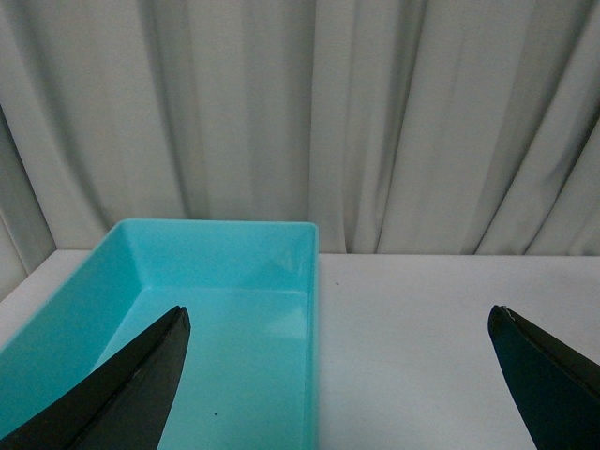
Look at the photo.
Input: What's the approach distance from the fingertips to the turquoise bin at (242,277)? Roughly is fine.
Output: 12 in.
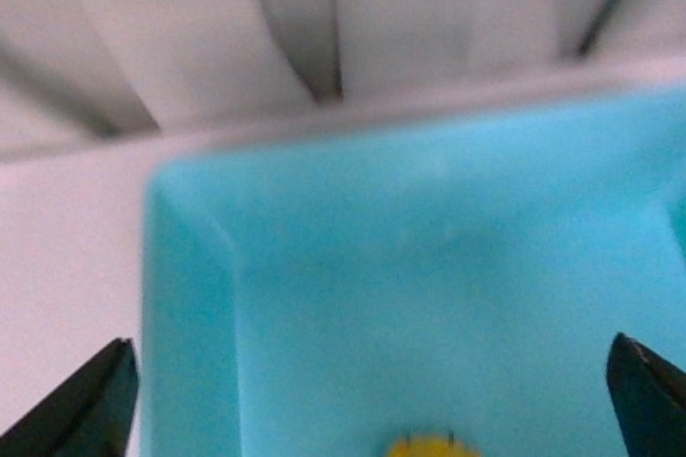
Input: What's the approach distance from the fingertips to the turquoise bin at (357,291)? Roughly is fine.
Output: 7 in.
